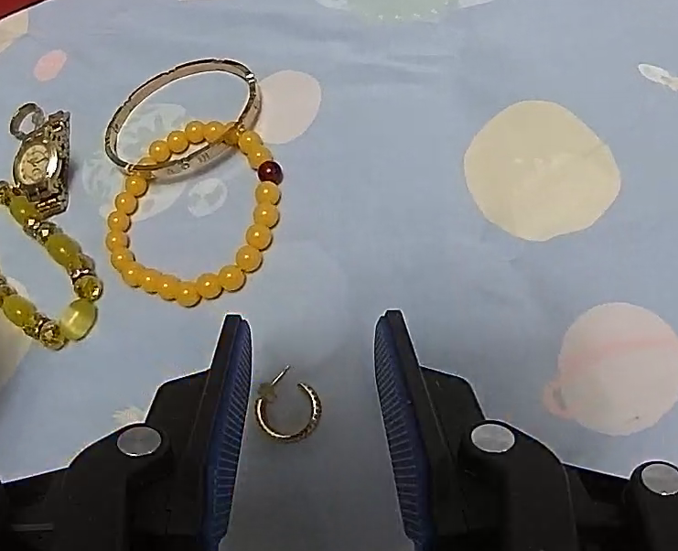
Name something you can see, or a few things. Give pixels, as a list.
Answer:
- orange bead bracelet (198, 219)
- small gold hoop earring (287, 402)

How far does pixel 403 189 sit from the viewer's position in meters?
0.166

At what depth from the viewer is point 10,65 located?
0.239 meters

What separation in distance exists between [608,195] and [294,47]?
12.3 centimetres

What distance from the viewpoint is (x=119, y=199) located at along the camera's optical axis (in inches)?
7.20

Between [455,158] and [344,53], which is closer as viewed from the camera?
[455,158]

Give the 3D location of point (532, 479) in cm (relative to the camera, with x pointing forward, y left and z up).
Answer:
(7.4, -2.7, -2.9)

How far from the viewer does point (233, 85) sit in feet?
0.643

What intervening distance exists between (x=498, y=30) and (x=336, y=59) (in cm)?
5.9

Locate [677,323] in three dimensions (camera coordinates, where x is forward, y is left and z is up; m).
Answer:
(0.132, -0.090, -0.016)

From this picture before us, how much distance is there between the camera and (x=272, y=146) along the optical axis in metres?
0.182

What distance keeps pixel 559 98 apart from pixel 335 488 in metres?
0.133

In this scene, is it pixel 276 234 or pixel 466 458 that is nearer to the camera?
pixel 466 458

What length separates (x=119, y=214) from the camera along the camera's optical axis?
0.597 feet

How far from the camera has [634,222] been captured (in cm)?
14.5

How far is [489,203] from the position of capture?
158 millimetres

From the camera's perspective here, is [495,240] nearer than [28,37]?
Yes

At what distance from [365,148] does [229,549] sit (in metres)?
0.125
